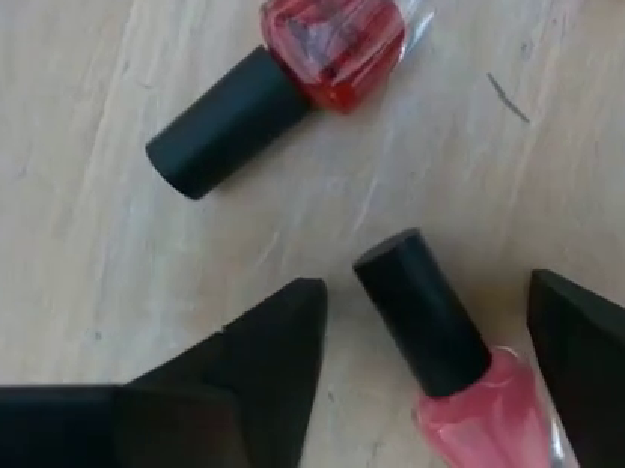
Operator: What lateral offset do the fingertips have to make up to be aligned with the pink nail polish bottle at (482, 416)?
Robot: right: 1.1 cm
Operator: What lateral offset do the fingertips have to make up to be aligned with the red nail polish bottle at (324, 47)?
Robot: left: 2.1 cm
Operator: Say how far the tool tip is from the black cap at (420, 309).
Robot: 1.3 cm
